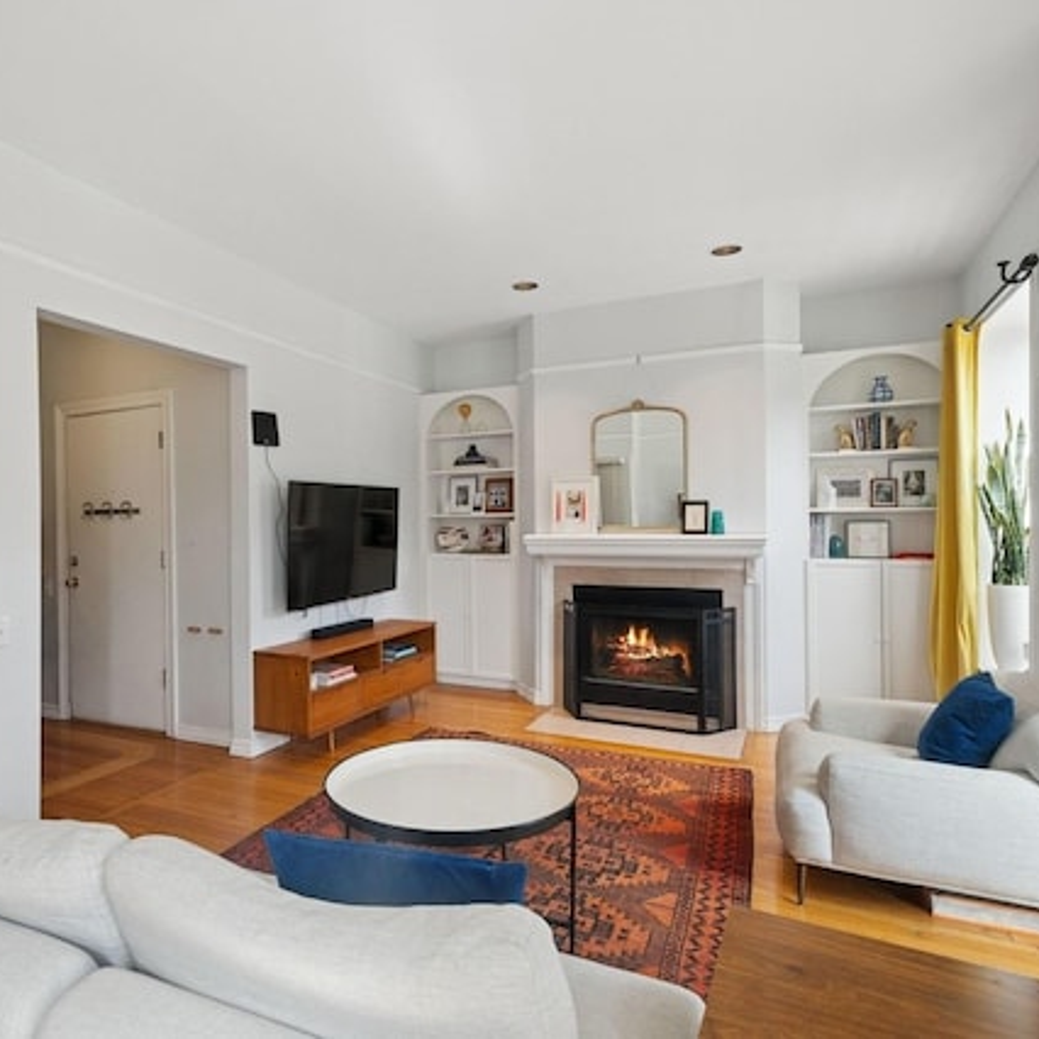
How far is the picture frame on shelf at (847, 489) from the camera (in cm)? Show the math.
Edge pixels: (814, 489), (869, 489)
Physical size ~ 36.4 cm
Size in pixels = 869 - 814 = 55 px
Focal length ~ 720 px
Depth = focal length * physical size / size in pixels = 720 * 36.4 / 55 = 476.5 cm
